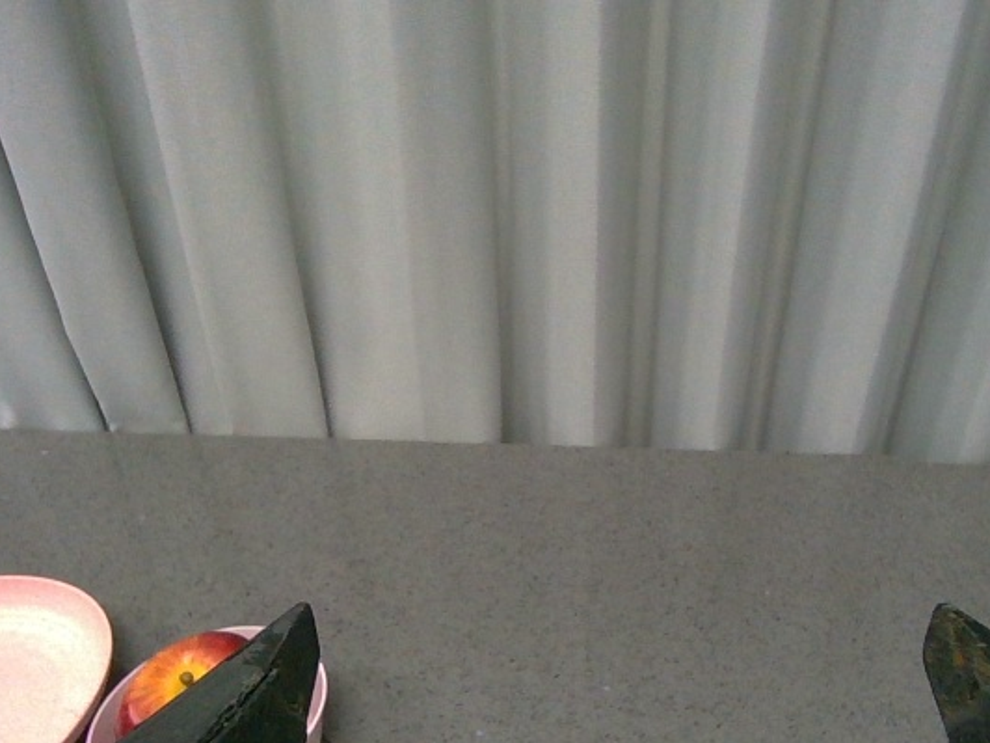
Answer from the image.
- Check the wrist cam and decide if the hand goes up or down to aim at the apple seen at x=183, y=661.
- down
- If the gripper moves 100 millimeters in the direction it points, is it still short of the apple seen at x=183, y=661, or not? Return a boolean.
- true
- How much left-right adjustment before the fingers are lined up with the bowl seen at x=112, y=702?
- left by 247 millimeters
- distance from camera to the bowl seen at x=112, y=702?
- about 404 millimeters
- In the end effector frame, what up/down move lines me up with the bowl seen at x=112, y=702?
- down by 250 millimeters
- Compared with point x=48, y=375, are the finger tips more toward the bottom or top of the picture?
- bottom
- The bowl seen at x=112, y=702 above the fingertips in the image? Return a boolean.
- false
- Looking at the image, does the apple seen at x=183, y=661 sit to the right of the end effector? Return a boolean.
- false
